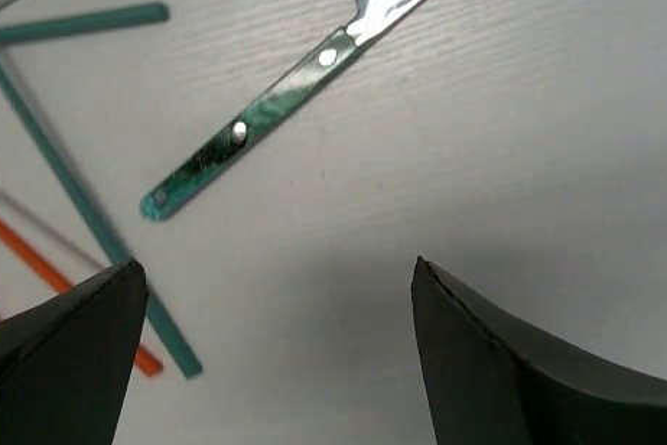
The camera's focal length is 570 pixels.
Looking down the gripper's axis, the fingertips are behind the teal chopstick near (x=159, y=318) by 0.041 m.
Looking through the camera, the orange chopstick near (x=23, y=250) is about 0.262 m away.
The side of the gripper that the orange chopstick near (x=23, y=250) is on is the left.
